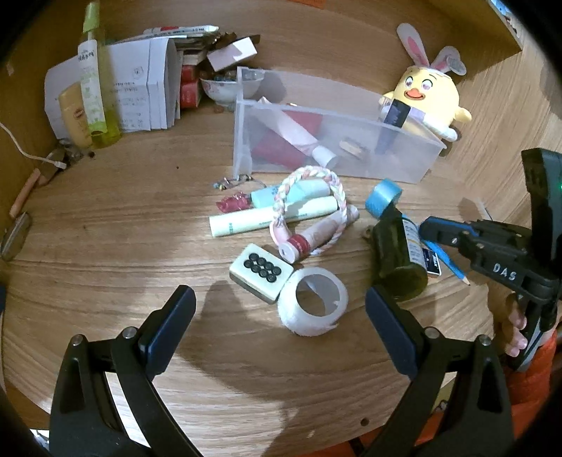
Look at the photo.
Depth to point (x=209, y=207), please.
about 17.5 centimeters
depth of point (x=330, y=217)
about 16.7 centimeters
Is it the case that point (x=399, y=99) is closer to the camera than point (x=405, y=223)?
nope
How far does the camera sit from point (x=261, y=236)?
about 16.5 centimeters
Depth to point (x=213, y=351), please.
about 10.8 centimeters
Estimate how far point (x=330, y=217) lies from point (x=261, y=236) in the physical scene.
about 5.6 centimeters
